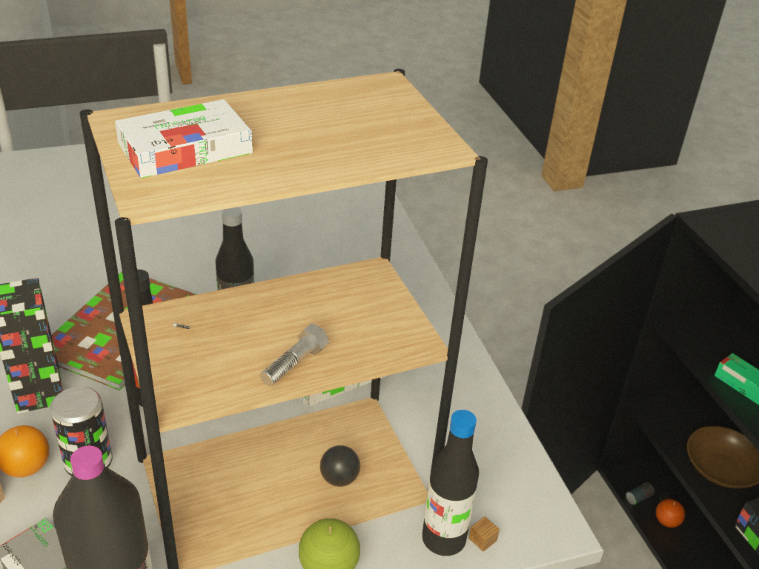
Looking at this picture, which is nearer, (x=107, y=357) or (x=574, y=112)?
(x=107, y=357)

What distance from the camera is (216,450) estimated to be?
1.305m

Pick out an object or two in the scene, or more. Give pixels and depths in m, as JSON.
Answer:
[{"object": "bottle", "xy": [100, 517], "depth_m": 0.909}, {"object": "block", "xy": [484, 533], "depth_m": 1.193}]

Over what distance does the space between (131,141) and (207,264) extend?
803 mm

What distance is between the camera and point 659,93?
10.563ft

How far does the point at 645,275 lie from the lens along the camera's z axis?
181.6cm

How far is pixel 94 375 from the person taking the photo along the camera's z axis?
1398mm

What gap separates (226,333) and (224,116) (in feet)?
0.983

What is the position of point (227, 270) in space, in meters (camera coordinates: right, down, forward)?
(-0.238, -0.021, 1.416)

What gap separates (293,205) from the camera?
181.3 centimetres

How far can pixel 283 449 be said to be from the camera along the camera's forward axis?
131.3 centimetres

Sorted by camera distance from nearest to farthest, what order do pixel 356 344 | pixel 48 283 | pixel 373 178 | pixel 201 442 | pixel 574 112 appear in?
pixel 373 178
pixel 356 344
pixel 201 442
pixel 48 283
pixel 574 112

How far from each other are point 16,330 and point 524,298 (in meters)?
1.797

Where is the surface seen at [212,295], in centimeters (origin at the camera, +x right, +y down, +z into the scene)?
(-21.2, 1.5, 115.0)

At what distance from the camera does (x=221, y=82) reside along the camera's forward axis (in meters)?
3.785

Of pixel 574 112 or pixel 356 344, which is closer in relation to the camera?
pixel 356 344

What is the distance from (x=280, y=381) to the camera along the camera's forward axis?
1.039 m

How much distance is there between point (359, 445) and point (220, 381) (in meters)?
0.353
